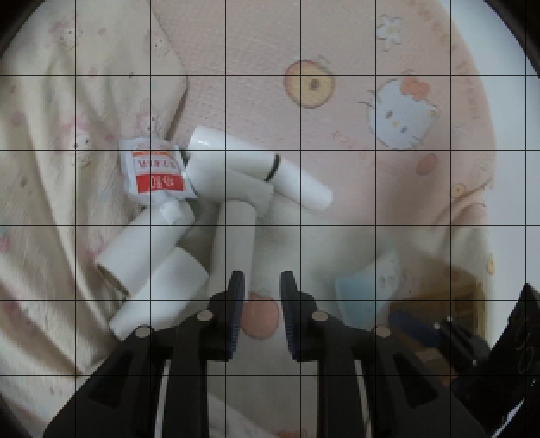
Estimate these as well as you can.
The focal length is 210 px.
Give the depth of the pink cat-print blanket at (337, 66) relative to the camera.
Around 21.1 centimetres.
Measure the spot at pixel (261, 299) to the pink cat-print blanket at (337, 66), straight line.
It comes to 32.5 centimetres.
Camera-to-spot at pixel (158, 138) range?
Close to 16.6 centimetres.
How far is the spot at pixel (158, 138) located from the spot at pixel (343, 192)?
Best guess: 31.8 centimetres.
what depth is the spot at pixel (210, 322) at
Around 7.5 centimetres.
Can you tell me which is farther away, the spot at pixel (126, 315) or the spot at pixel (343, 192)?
The spot at pixel (343, 192) lies farther out.
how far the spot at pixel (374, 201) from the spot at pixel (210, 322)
I get 42.8 centimetres.
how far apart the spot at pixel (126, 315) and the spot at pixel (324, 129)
Around 33.7 centimetres, point to point.
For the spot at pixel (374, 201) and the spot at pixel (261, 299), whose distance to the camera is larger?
Farther: the spot at pixel (374, 201)
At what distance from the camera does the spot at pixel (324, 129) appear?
Estimated at 28.5 centimetres.
